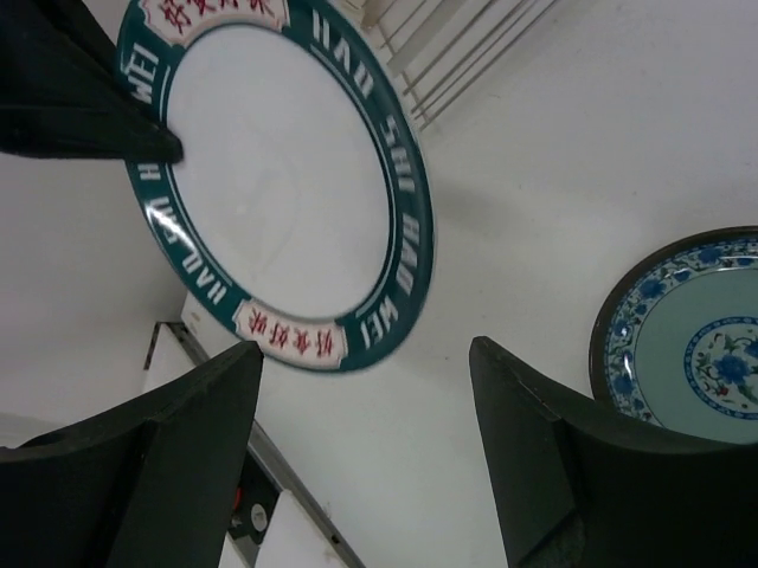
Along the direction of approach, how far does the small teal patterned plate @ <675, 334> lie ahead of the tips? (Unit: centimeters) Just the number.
7

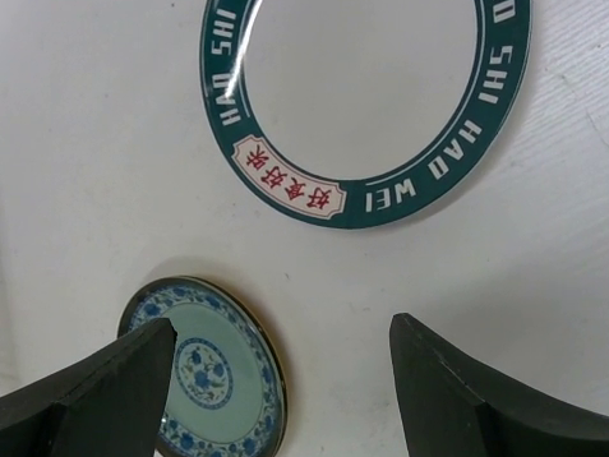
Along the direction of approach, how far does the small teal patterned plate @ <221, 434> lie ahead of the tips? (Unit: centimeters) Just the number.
5

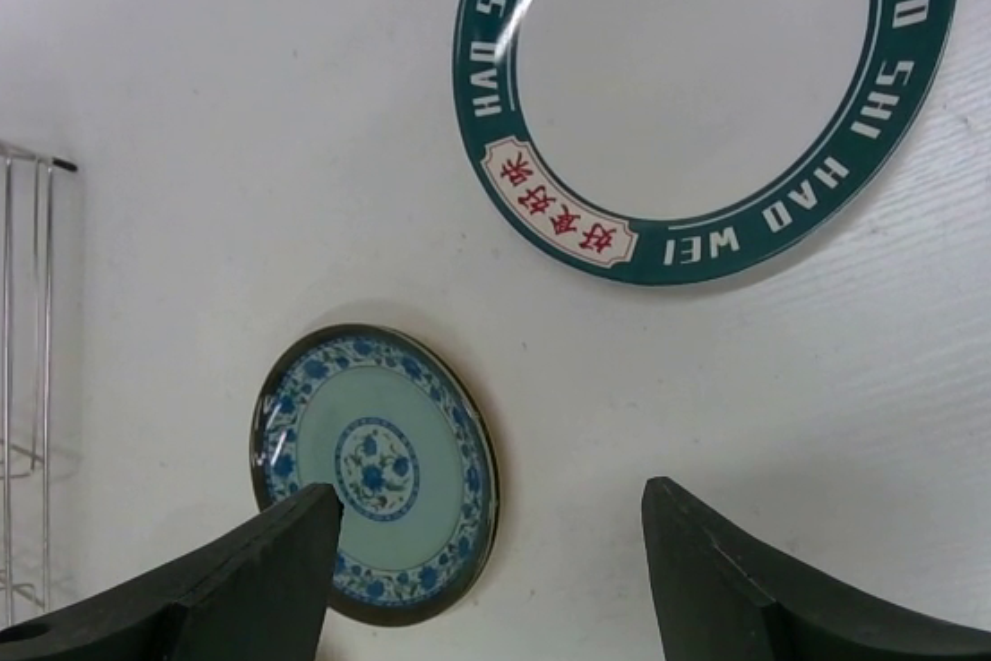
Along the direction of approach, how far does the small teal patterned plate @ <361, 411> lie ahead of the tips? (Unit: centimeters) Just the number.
14

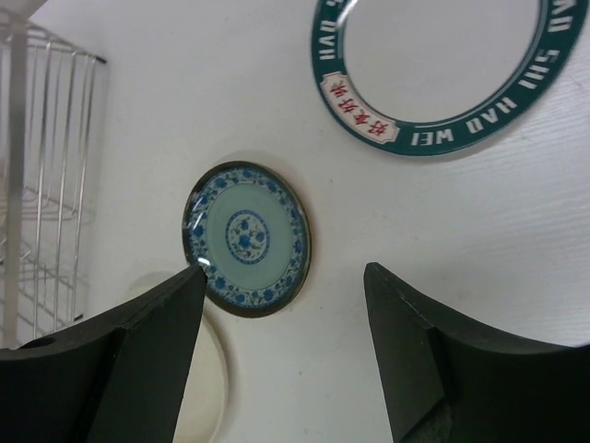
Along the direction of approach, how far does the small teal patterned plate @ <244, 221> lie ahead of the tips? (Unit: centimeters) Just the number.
15

